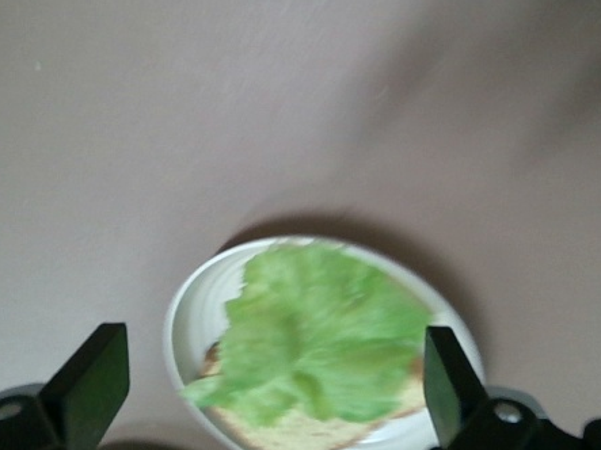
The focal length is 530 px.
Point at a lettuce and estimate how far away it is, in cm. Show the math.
Location: (323, 336)
Edge pixels: (226, 305), (400, 390)
Size in pixels = √((400 − 226)² + (390 − 305)²) = 194 px
Physical size ≈ 11.6 cm
Distance = focal length × physical size / size in pixels = 530 × 11.6 / 194 = 31.7 cm
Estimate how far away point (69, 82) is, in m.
0.32
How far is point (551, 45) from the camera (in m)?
0.25
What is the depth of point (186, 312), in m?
0.34
